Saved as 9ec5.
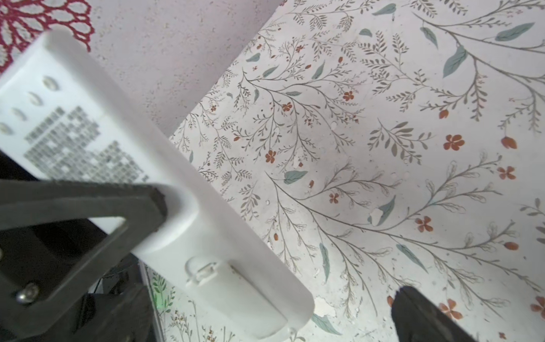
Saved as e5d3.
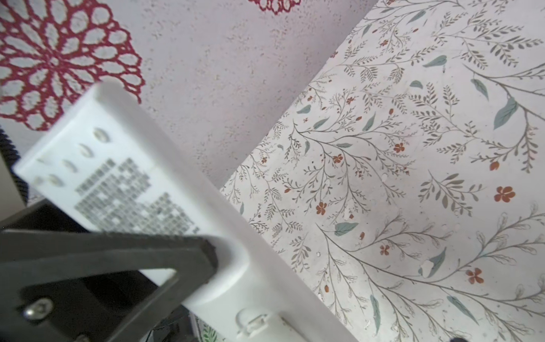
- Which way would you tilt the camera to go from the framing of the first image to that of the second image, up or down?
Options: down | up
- up
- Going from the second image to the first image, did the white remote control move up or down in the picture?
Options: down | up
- up
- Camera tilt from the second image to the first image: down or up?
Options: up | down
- down
